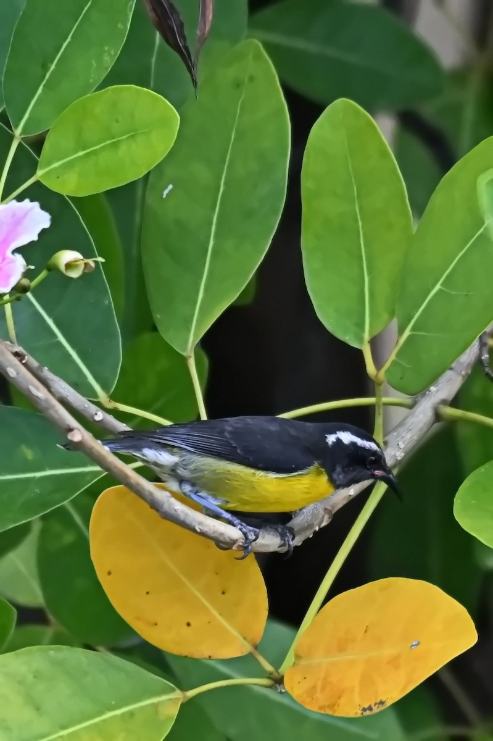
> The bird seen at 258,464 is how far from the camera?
Roughly 359 mm
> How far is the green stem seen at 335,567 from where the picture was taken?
Roughly 329 mm
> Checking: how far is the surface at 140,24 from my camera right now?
Roughly 368 mm
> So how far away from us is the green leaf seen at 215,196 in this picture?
Roughly 341 mm
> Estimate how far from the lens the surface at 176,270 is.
Roughly 346 mm
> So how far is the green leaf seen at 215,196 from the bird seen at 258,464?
Roughly 99 mm
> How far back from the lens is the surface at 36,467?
Roughly 332 mm
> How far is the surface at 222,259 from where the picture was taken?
Roughly 343 mm
